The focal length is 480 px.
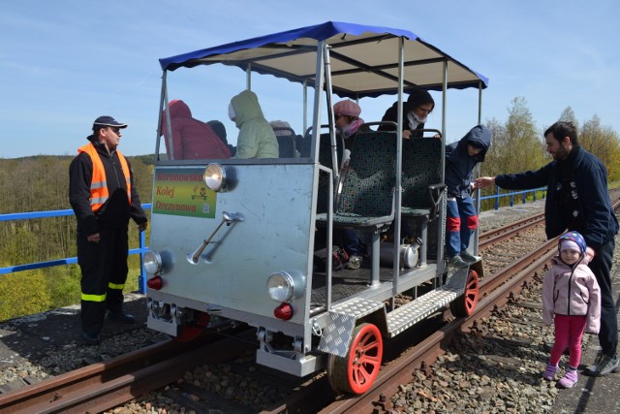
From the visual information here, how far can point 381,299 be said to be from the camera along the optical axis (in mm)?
3994

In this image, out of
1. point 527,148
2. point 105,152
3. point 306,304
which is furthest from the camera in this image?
point 527,148

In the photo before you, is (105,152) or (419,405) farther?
(105,152)

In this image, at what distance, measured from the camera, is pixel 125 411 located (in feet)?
11.0

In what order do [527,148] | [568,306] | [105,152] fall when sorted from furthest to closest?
1. [527,148]
2. [105,152]
3. [568,306]

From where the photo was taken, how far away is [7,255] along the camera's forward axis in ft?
78.1

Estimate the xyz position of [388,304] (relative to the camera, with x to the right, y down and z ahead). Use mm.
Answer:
(841, 1042, 5094)

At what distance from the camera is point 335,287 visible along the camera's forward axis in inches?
161

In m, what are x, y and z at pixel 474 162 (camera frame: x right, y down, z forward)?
(1.79, -0.49, 5.21)

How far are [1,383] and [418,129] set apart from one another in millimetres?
4652

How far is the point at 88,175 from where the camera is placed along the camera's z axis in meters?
4.48

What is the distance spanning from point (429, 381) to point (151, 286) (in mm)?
2420

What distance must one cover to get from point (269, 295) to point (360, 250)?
233 centimetres

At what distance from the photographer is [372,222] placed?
3854 mm

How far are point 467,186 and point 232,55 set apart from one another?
2.92 metres

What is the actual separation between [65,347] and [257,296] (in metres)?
2.22

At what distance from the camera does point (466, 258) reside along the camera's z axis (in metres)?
5.23

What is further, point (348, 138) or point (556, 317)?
point (348, 138)

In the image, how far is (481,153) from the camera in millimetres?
5148

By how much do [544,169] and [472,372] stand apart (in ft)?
6.89

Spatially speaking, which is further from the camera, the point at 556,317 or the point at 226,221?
the point at 556,317

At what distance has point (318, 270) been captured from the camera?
4.79 m

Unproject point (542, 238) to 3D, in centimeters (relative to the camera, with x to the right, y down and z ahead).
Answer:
(581, 77, 1191)
